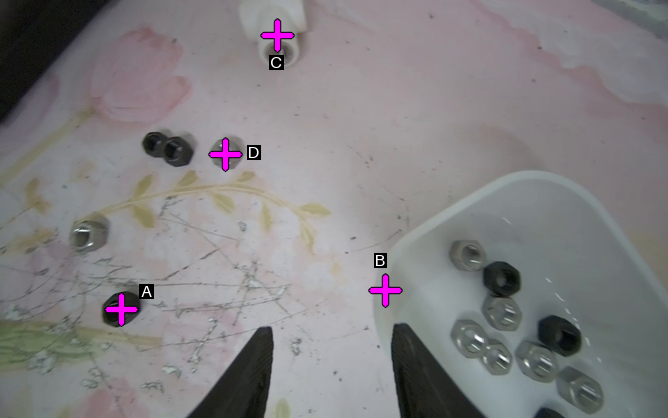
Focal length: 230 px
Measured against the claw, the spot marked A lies left.
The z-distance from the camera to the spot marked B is 8.3 inches.
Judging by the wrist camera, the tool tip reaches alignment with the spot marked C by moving up.
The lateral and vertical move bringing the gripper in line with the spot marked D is 4.2 inches to the left and 1.0 inches up.
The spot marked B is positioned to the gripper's right.
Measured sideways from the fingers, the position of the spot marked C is 2.1 inches to the left.
